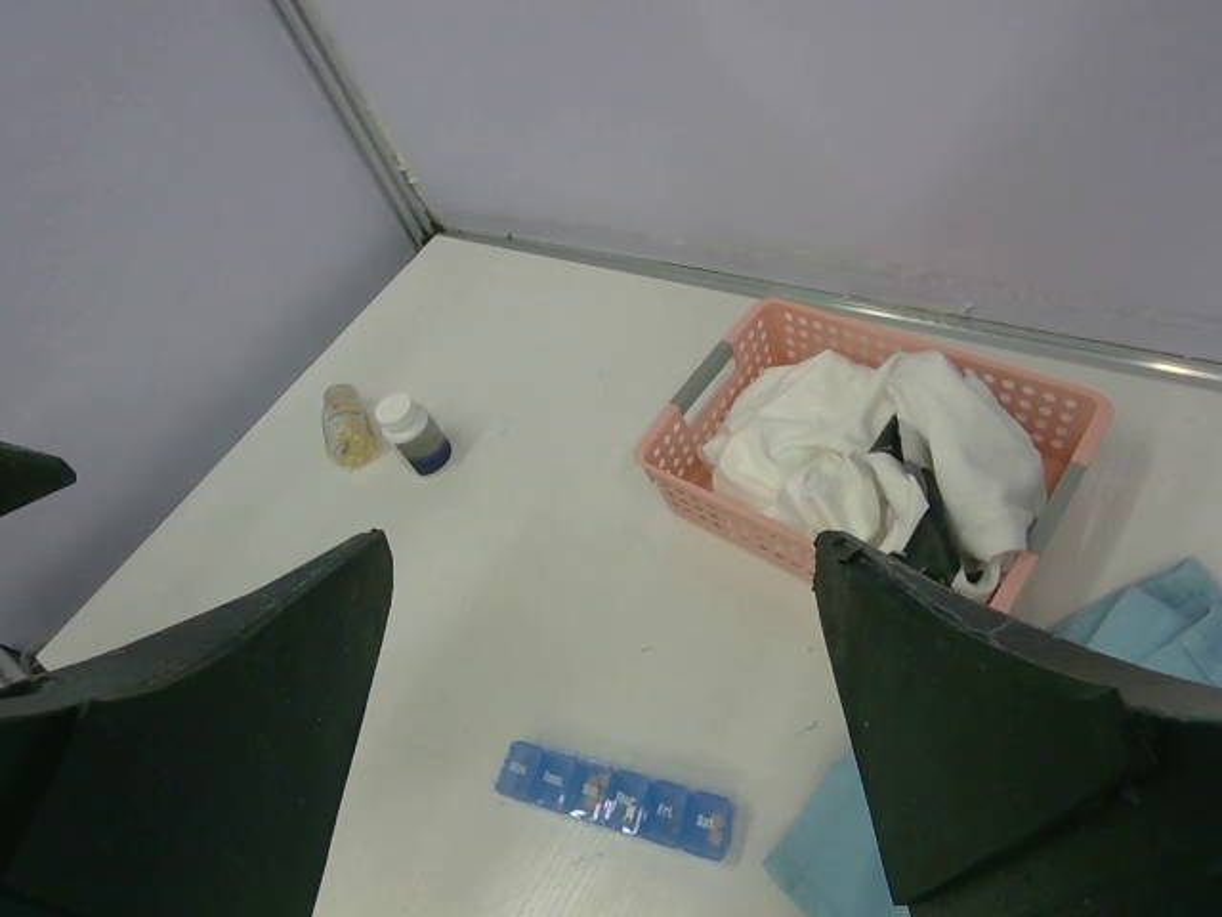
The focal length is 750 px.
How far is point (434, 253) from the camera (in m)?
1.026
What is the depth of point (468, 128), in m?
0.878
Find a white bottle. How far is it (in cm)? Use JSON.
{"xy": [409, 428], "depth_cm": 72.5}
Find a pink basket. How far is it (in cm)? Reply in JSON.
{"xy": [1066, 419], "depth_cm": 55.1}
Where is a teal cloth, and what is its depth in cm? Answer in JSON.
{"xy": [1159, 625], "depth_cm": 46.7}
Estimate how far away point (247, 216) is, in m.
0.887
